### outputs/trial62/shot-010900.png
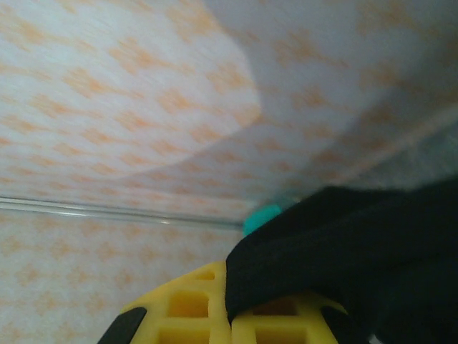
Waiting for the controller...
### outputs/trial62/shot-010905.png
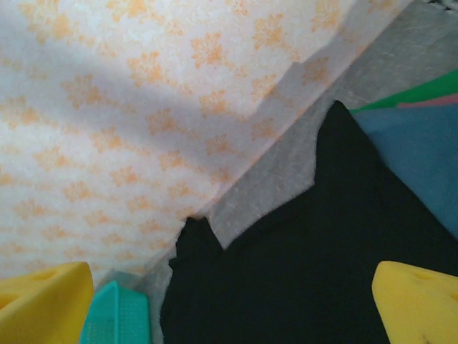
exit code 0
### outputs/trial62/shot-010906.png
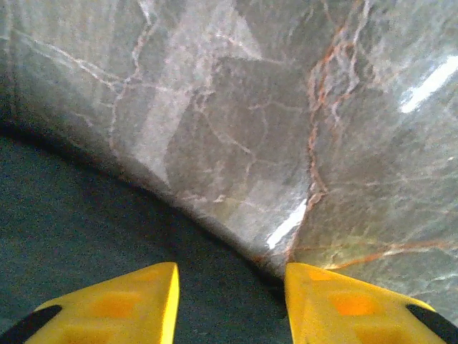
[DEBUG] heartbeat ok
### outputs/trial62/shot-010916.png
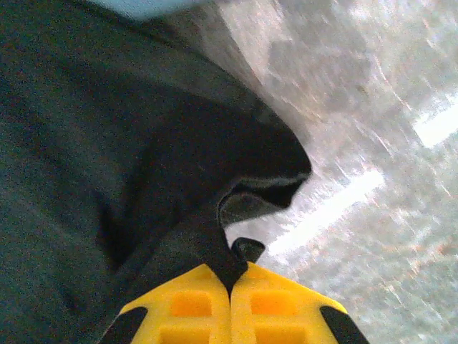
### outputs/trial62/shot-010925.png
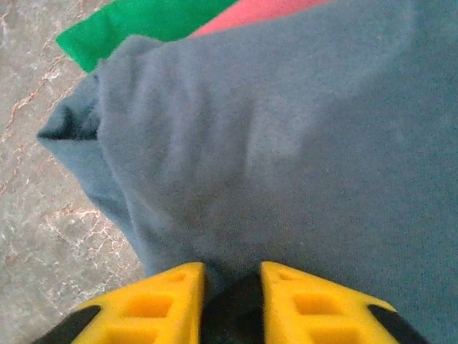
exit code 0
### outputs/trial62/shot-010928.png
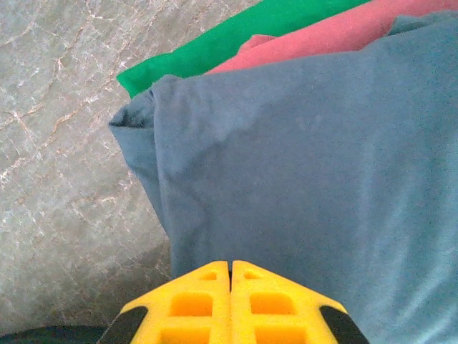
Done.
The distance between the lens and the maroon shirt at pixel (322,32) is 16.7 centimeters.
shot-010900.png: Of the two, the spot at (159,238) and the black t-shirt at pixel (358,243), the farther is the spot at (159,238).
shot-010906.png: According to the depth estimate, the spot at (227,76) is 6.1 centimeters from the camera.
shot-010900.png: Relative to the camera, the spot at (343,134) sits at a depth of 48.6 centimeters.
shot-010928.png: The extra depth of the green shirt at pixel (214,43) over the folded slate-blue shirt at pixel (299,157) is 4.8 centimeters.
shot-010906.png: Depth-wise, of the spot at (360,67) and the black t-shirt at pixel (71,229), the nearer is the spot at (360,67).
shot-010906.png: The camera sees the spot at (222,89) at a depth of 6.3 centimeters.
